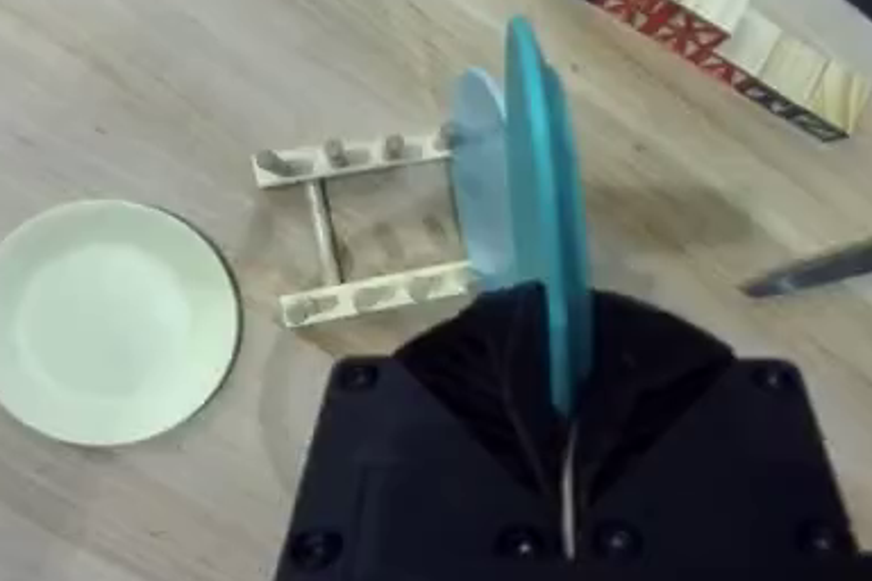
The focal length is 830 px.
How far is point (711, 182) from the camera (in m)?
0.452
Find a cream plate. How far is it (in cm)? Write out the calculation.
Location: (103, 302)
Endpoints: (104, 200), (104, 443)
Size in pixels = 443 − 200 = 243 px
Real size ≈ 11.3 cm
Distance = focal length × real size / size in pixels = 830 × 11.3 / 243 = 38.6 cm
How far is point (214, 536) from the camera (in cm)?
40.4
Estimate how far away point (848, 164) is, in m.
0.468
